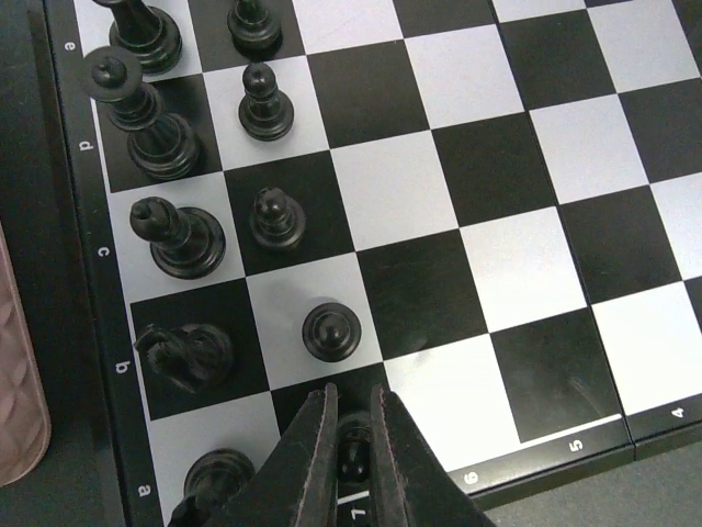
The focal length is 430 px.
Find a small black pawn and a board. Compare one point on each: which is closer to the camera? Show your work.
Small black pawn: at (332, 326), depth: about 11.0 cm
Board: at (488, 161), depth: about 13.1 cm
Depths: 11.0 < 13.1
Closer to the camera: small black pawn
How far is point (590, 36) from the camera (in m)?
0.141
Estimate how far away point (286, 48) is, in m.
0.132
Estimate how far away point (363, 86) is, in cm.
13.2
